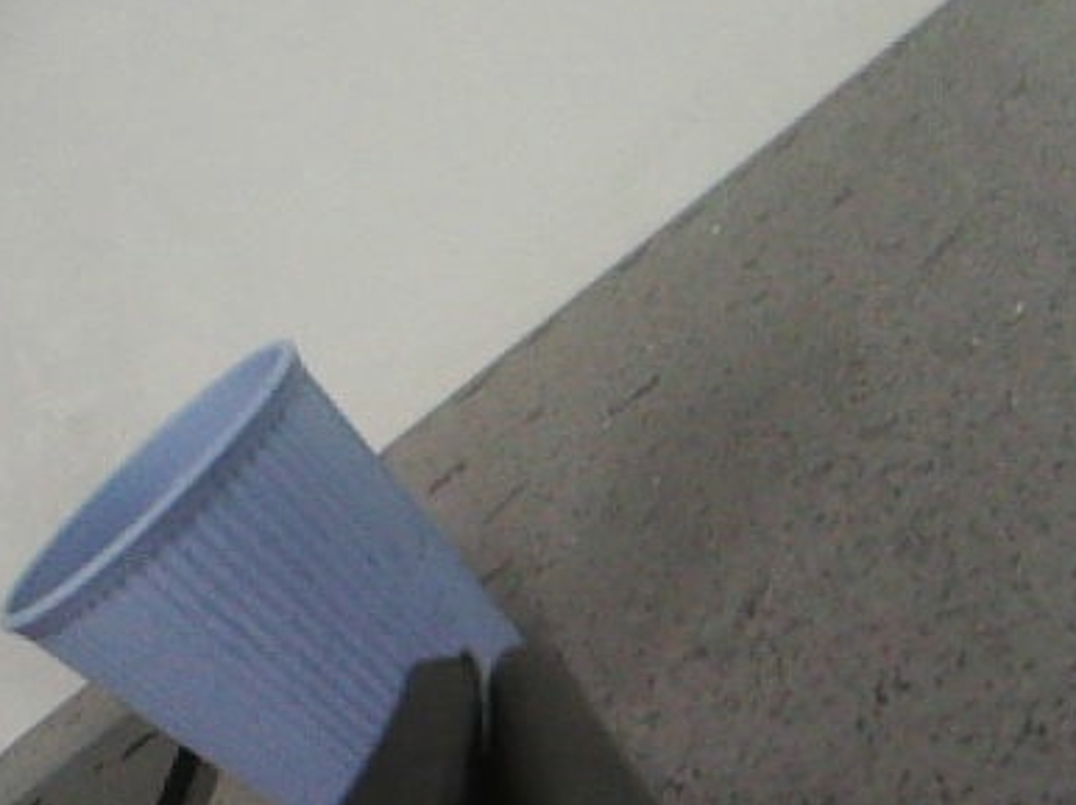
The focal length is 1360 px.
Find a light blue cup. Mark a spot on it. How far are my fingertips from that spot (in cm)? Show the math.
Where the fingertips would meet: pixel (501, 753), depth ≈ 11.7 cm
Light blue cup: pixel (255, 586), depth ≈ 25.7 cm
Ahead = object depth - fingertip depth = 25.7 - 11.7 = 14.0 cm
Right of the fingertips ≈ -4.6 cm
Down from the fingertips ≈ 0.6 cm
Distance = √(ahead² + right² + down²) = √(14.0² + (-4.6)² + 0.6²) = 14.7 cm
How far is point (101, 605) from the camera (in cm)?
25.5
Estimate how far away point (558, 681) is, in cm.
10.7
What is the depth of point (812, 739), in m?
0.246
